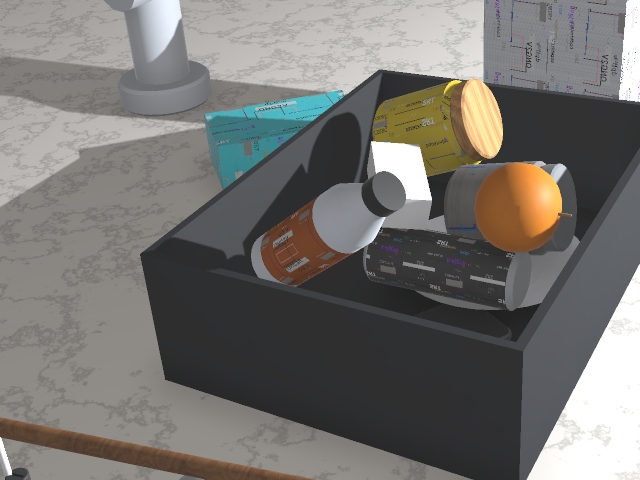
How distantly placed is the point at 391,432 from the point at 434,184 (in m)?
0.411

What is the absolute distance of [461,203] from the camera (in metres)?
0.860

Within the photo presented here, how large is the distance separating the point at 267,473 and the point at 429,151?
1.746 feet

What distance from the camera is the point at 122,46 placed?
1.538m

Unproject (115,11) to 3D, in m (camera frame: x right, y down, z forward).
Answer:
(-0.354, -0.395, 1.703)

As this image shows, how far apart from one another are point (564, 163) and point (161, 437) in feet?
1.579

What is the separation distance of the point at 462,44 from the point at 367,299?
66.6 cm

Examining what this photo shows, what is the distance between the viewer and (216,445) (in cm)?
72.8

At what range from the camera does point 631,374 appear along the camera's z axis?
2.496 feet

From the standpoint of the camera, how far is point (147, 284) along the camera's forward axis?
0.754 metres

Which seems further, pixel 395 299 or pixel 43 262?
pixel 43 262

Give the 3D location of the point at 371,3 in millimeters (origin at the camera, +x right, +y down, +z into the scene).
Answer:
(85, -391, 1627)

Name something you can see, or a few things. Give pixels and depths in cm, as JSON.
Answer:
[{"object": "bottle", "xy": [327, 229], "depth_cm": 71.3}, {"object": "jar", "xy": [444, 124], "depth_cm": 88.1}]

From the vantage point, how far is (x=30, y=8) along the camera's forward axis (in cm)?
176.1

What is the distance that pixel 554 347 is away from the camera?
0.670m

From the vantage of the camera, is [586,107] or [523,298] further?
[586,107]

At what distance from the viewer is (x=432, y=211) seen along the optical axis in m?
1.001

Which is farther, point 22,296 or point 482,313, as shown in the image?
point 22,296
